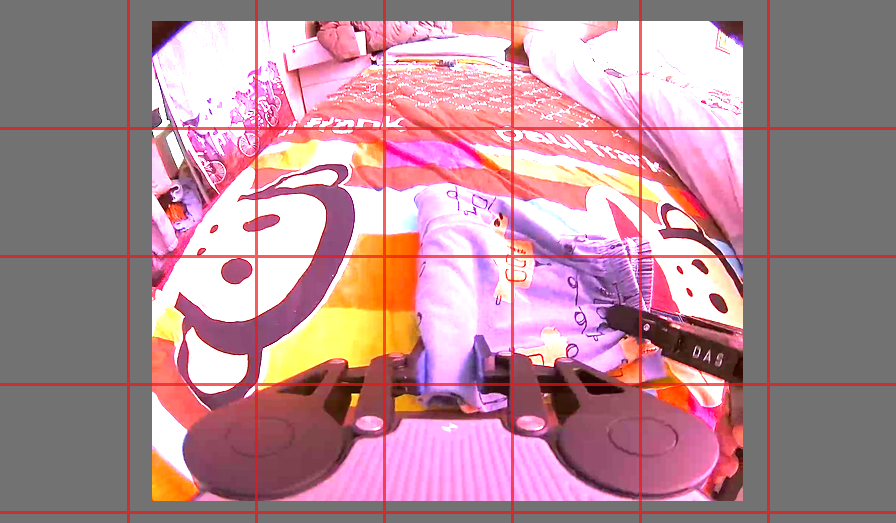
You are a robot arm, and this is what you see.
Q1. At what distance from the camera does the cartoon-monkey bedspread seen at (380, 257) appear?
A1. 0.251 m.

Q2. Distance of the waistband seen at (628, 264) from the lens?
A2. 0.186 m.

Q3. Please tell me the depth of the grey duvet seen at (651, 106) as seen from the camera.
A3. 0.438 m.

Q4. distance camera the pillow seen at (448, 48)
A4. 1.020 m.

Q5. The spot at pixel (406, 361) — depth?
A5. 0.100 m.

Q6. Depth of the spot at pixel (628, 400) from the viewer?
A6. 0.060 m.

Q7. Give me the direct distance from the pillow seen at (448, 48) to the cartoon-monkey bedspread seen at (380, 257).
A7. 1.358 m.

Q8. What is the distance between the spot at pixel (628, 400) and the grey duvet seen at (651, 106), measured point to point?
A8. 0.740 m.

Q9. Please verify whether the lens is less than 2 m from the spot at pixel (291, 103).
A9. Yes.

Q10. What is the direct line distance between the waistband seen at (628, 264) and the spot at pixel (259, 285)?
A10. 0.321 m.

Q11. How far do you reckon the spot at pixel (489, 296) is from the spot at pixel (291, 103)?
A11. 1.470 m.

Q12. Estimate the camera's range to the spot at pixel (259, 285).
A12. 0.210 m.

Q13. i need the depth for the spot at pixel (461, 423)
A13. 0.060 m.

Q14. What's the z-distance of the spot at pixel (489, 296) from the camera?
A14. 0.177 m.

